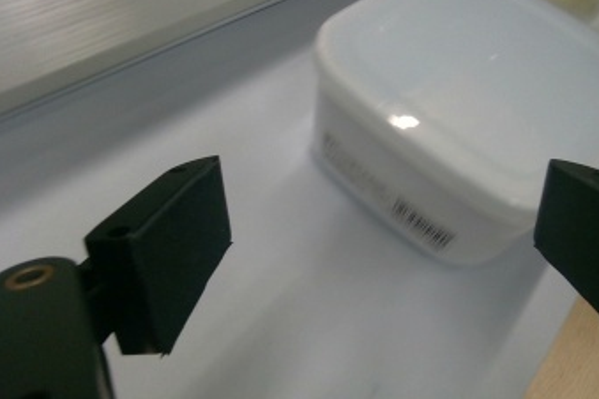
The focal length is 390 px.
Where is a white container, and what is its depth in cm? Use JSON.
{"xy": [451, 150], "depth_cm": 12.9}
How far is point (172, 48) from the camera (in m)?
0.21
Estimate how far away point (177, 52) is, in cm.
21.4
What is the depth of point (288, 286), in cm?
15.7
